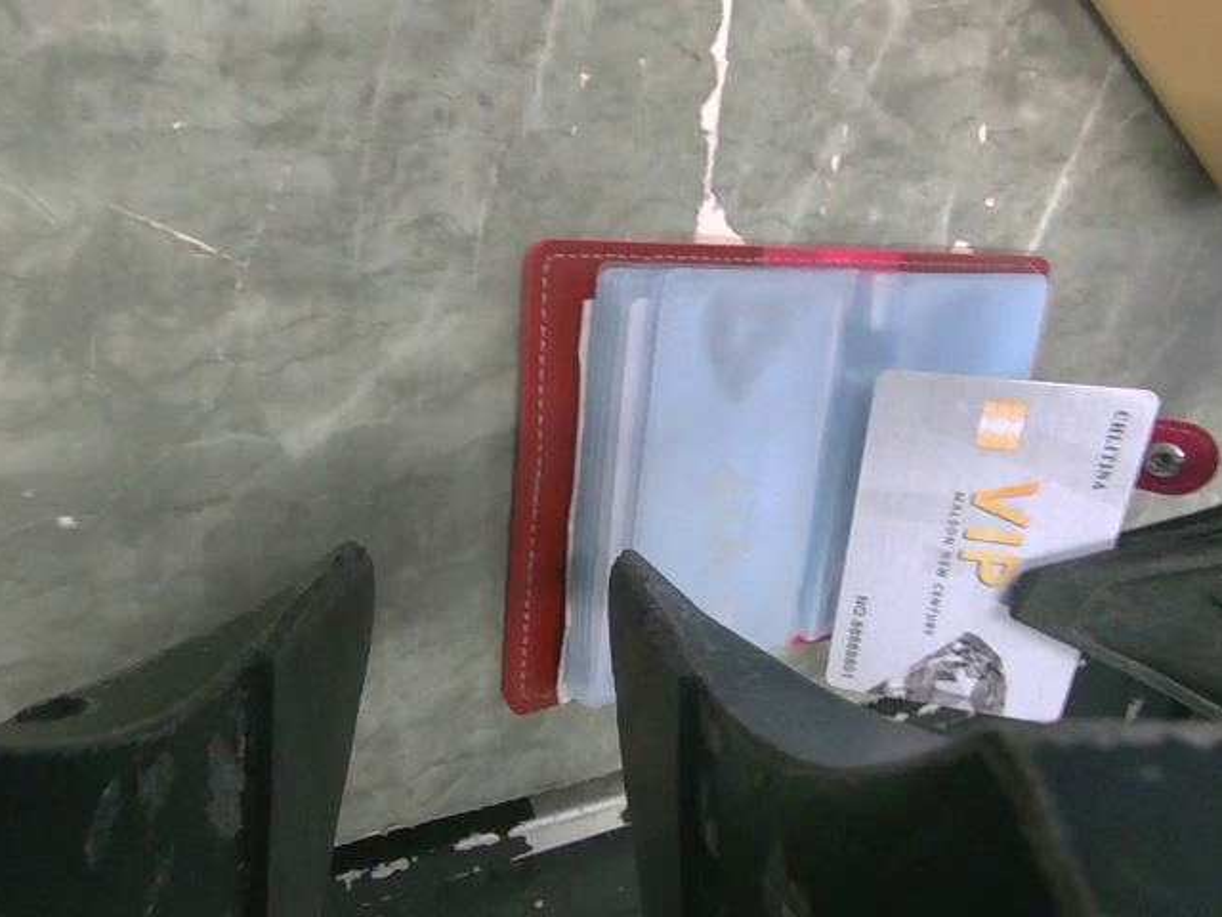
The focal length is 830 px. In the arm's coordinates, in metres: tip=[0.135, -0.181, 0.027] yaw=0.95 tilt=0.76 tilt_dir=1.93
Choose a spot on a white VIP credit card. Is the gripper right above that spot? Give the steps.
White VIP credit card: at (999, 457)
Spot straight below the gripper: (441, 521)
Error right in the picture ≈ 0.114 m
Error up in the picture ≈ 0.011 m
Picture right, in the arm's axes = (cos(yaw), sin(yaw)) = (cos(0.95), sin(0.95)) = (0.582, 0.813)
Picture up, in the arm's axes = (-sin(yaw), cos(yaw)) = (-0.813, 0.582)
Move = error right × picture right + error up × picture up = 0.114 × (0.582, 0.813) + 0.011 × (-0.813, 0.582) = (0.057, 0.099) m
Target = tip + move = (0.135, -0.181) + (0.057, 0.099) = (0.192, -0.082) m
Length of the move = √(0.057² + 0.099²) = 0.114 m
Lined up (within 0.02 m)? 0.114 ≥ 0.02, so no
